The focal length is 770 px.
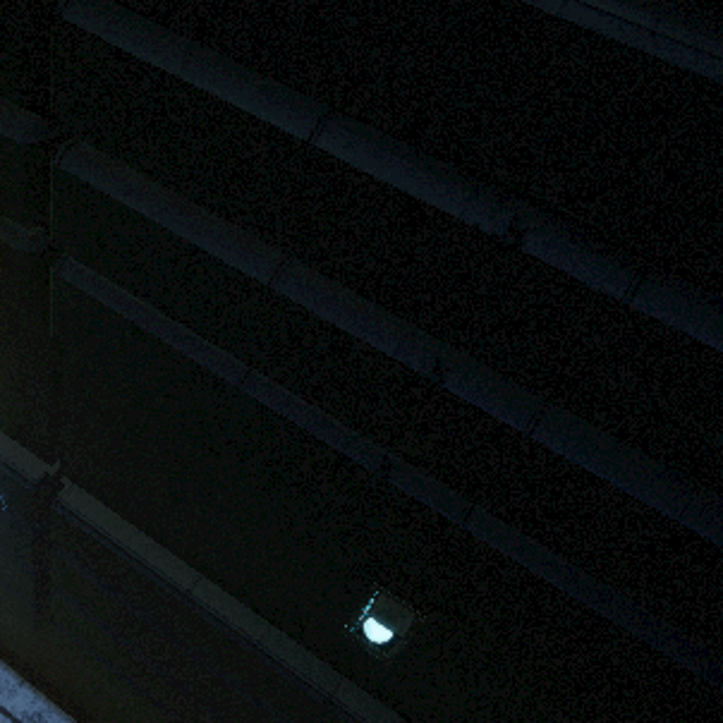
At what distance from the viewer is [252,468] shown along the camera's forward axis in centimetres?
567

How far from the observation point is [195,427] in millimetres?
5292

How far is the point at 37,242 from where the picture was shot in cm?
500

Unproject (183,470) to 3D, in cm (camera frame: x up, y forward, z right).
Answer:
(-84, 614, -145)

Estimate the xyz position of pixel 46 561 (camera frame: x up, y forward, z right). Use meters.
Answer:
(-2.26, 8.76, -3.66)

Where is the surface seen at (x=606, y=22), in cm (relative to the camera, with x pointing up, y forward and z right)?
(118, 266, 84)

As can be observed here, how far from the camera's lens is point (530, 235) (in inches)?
131

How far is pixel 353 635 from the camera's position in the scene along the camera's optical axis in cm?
645

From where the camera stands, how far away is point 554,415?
4.00 meters

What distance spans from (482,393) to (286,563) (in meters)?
2.93

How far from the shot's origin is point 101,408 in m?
6.15

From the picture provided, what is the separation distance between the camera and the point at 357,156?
3.41 m

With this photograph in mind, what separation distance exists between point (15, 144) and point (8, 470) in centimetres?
406

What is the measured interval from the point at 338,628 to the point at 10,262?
386cm

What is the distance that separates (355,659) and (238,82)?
4939mm

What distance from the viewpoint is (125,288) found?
4.70 m
